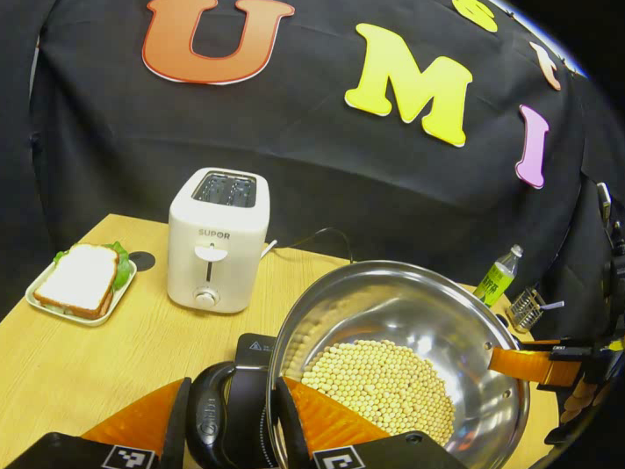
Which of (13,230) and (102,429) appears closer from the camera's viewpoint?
(102,429)

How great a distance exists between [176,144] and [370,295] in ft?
1.623

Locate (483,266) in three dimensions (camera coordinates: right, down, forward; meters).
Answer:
(0.552, 0.093, 0.768)

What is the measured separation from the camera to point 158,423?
0.071m

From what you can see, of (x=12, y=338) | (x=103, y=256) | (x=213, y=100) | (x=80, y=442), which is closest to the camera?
(x=80, y=442)

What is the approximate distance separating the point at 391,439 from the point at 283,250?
51.4cm

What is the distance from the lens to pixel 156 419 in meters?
0.074

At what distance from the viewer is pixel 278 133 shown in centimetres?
55.6

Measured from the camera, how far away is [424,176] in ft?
2.213

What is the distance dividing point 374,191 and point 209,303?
1.606 ft

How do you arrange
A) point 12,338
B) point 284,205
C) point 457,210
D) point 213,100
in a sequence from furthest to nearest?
point 457,210, point 284,205, point 213,100, point 12,338

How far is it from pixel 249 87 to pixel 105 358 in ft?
1.922

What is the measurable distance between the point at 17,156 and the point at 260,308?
62.9 centimetres

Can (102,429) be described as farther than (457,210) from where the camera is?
No

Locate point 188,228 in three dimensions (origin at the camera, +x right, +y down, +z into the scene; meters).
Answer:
(-0.133, -0.009, 0.282)

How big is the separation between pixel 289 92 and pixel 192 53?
0.735 feet

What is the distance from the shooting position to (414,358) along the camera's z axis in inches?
9.55

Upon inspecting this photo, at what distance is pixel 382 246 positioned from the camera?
2.441ft

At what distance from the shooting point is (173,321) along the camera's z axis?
1.021 ft

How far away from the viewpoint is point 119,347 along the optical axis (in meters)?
0.242

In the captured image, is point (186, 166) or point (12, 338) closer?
point (12, 338)

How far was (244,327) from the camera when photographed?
1.148ft

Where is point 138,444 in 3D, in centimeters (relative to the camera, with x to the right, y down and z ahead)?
(-5.2, 7.9, 5.3)
